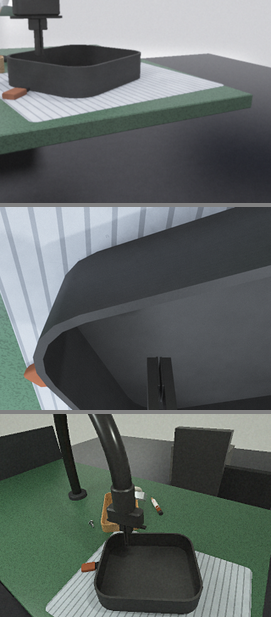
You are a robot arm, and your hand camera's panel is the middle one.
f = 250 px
lens-to-bin at pixel 183,330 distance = 19.6 centimeters.
the surface at 123,387 depth (from camera) = 25.3 centimeters.
true distance the bin at pixel 183,330 to the surface at 34,330 = 12.2 centimeters.
the surface at 203,335 observed depth = 19.9 centimeters.
